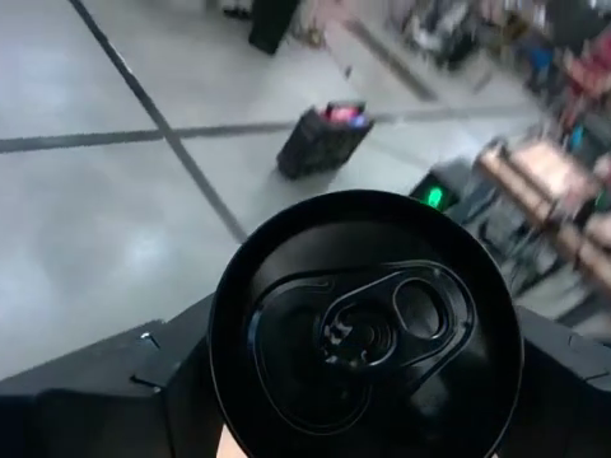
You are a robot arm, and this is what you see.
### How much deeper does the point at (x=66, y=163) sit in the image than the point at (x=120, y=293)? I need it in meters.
Approximately 0.25 m

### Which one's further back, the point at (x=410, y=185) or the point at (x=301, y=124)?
The point at (x=410, y=185)

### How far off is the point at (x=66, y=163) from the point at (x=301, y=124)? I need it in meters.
Approximately 1.09 m

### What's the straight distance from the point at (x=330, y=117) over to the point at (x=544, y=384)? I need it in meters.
Approximately 2.18 m

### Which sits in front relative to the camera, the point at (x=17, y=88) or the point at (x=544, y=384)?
The point at (x=544, y=384)

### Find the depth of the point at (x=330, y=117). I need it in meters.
Approximately 2.16 m

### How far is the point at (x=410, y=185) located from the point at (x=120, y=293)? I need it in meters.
Approximately 2.12 m

